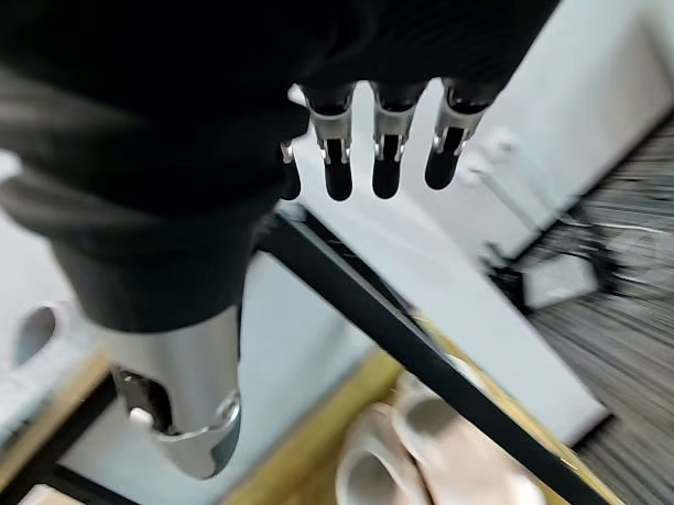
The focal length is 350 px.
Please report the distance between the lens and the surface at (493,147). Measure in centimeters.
107.2 centimeters
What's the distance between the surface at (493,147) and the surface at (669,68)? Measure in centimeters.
63.6 centimeters
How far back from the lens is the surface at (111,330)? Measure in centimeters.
6.2 centimeters
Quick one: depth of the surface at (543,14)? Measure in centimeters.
6.5 centimeters
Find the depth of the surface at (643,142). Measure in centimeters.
111.2 centimeters
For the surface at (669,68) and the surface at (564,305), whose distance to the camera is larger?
the surface at (669,68)
